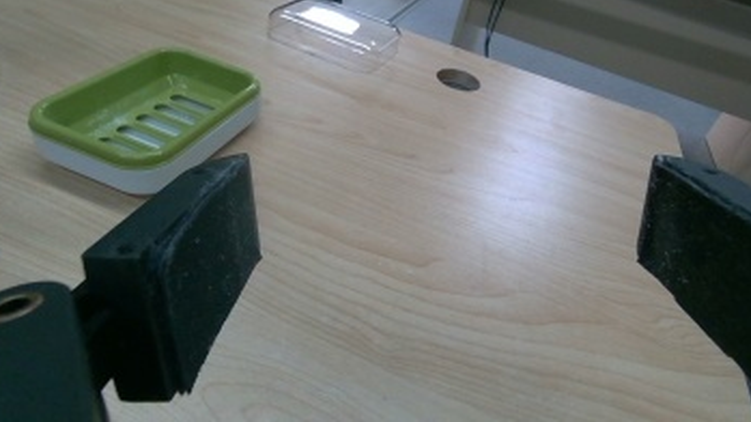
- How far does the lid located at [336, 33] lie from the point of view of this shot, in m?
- 0.490 m
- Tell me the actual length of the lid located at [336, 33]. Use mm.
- 134 mm
